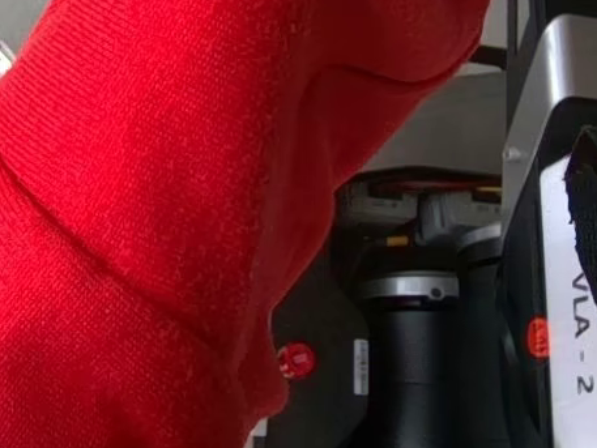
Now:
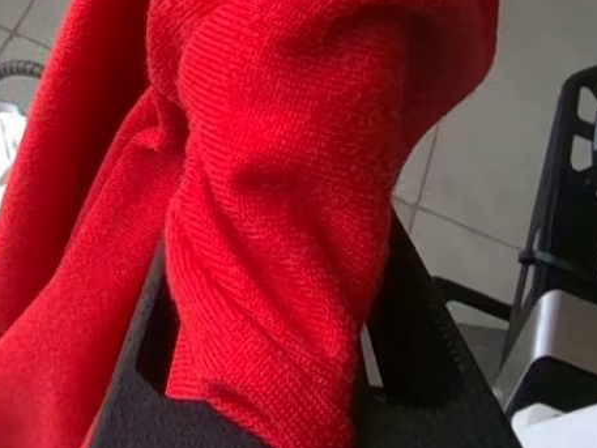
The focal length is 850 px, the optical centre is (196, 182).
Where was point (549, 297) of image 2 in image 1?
[556, 25]
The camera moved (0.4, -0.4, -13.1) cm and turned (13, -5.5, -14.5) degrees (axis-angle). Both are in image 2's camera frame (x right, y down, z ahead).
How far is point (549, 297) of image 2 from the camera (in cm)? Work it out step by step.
In image 1: (556, 25)
Lens distortion: small
With the camera's turn undone = (556, 25) rotated by (-13, 5.5, 14.5) degrees = (659, 325)
Disparity in x = 659 - 549 = 110 px
Pixels from centre = 659 - 196 = 463 px
Depth = (focal length * move right - pixels from centre * move ahead) / disparity = (850 * 0.4 - 463 * (-13.1)) / 110 = (340 - (-6065.3)) / 110 = 6405.3 / 110 = 58.2 cm
